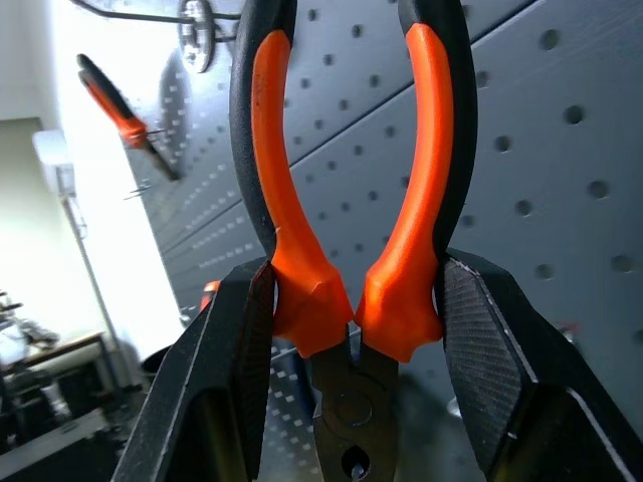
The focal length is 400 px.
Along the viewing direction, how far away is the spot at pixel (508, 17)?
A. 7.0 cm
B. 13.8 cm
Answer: B
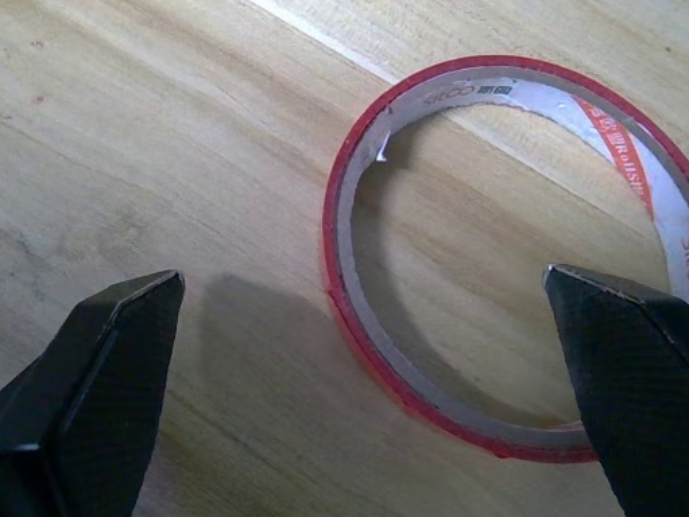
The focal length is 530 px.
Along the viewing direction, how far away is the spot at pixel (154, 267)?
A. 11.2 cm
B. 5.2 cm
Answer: A
